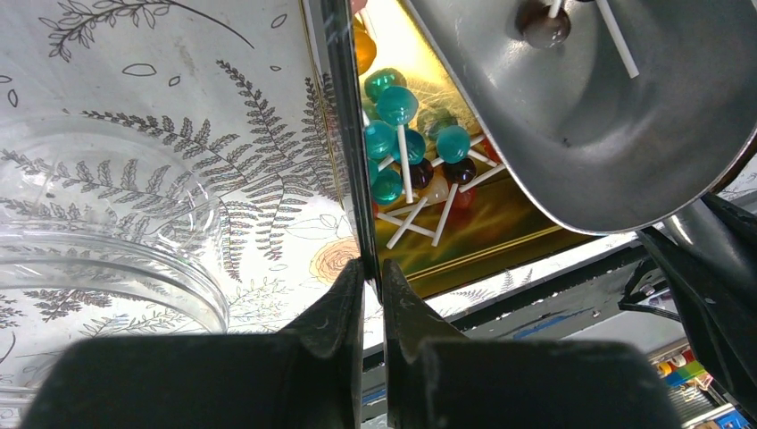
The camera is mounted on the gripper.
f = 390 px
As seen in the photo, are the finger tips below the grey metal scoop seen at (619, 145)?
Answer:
Yes
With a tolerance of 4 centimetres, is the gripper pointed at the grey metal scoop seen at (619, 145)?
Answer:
No
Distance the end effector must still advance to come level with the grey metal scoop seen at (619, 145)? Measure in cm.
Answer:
3.9
